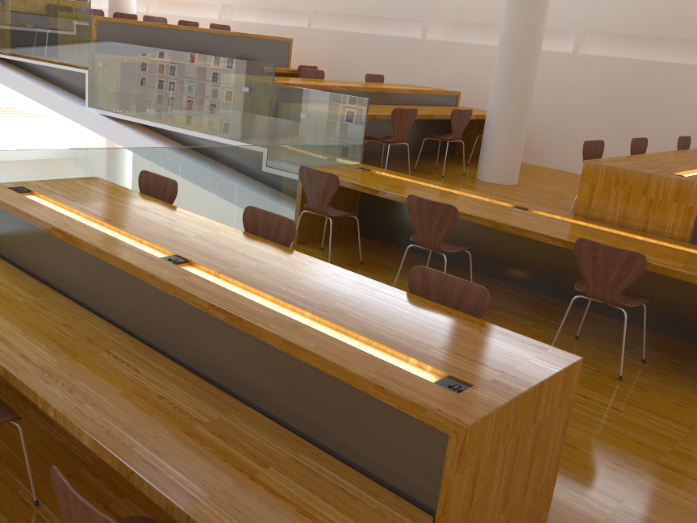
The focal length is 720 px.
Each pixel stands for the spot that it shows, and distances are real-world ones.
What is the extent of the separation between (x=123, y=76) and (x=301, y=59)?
13.5ft

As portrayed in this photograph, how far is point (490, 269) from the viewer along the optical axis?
17.7ft

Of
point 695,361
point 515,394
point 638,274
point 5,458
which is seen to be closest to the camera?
point 515,394

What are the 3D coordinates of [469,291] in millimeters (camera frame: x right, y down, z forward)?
(486, 121, 2875)

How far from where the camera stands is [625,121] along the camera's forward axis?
26.9 feet

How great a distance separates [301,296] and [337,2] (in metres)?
8.89

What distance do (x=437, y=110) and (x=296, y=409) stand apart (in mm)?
5940

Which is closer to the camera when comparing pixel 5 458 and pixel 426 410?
pixel 426 410

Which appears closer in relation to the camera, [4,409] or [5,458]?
[4,409]

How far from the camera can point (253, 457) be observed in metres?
2.23

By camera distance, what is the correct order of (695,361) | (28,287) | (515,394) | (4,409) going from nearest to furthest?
(515,394) → (4,409) → (28,287) → (695,361)

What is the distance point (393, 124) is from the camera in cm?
646

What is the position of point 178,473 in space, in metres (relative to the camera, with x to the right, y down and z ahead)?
(-0.50, 0.62, 2.10)

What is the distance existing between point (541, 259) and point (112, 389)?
3420 millimetres

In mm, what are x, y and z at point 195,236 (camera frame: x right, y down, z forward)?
(-725, -117, 3380)

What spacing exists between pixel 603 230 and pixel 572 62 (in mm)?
4610

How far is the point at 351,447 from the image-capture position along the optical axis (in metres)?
2.24

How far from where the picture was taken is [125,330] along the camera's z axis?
9.94 ft

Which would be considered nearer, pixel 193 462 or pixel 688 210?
pixel 193 462

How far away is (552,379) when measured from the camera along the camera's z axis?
2317mm

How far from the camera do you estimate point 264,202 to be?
216 inches

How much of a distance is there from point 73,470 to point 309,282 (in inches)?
51.4

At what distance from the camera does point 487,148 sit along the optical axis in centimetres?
728
